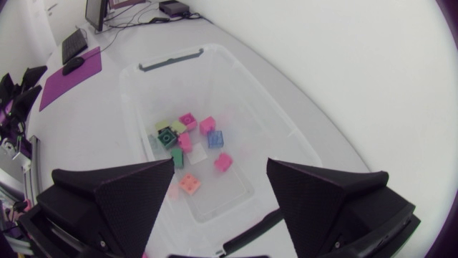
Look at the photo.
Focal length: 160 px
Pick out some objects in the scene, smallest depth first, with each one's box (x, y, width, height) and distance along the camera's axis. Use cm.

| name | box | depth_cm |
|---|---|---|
| pink toy block | [180, 173, 20, 22] | 28.3 |
| pink toy block | [167, 183, 12, 17] | 29.0 |
| clear plastic bin | [120, 44, 201, 213] | 30.3 |
| pink toy block | [214, 153, 19, 19] | 31.4 |
| pink toy block | [178, 133, 15, 20] | 32.2 |
| blue toy block | [208, 130, 16, 18] | 34.2 |
| pink toy block | [200, 116, 15, 19] | 35.0 |
| pink toy block | [179, 113, 19, 18] | 36.3 |

